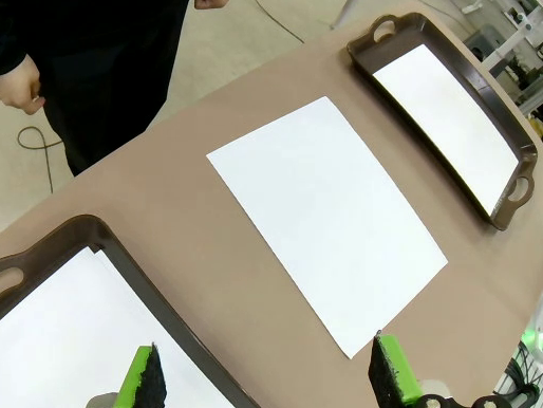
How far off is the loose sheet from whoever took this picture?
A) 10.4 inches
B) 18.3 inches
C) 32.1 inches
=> B
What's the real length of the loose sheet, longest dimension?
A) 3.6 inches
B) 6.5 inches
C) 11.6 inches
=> C
